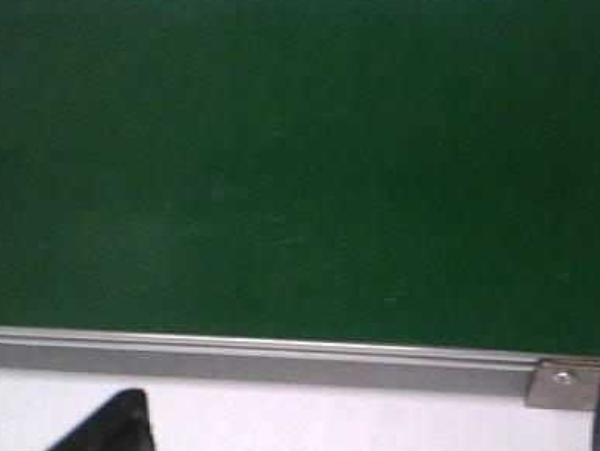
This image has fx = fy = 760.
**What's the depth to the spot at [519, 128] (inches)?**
About 11.2 inches.

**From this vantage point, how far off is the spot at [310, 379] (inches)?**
About 13.0 inches.

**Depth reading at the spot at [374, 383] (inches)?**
About 12.7 inches.

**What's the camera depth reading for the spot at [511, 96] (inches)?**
About 11.5 inches.

